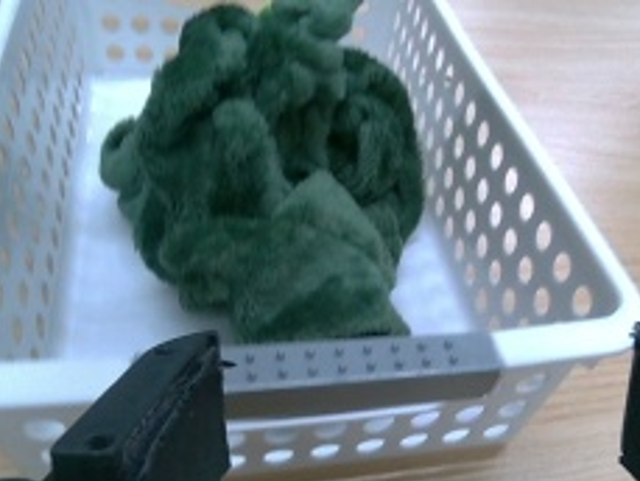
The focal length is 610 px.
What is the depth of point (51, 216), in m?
0.22
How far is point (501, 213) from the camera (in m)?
0.21
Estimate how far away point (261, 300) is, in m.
0.17
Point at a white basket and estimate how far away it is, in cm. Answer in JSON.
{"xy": [32, 306], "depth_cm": 19.0}
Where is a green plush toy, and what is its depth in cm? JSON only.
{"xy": [261, 163], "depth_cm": 17.4}
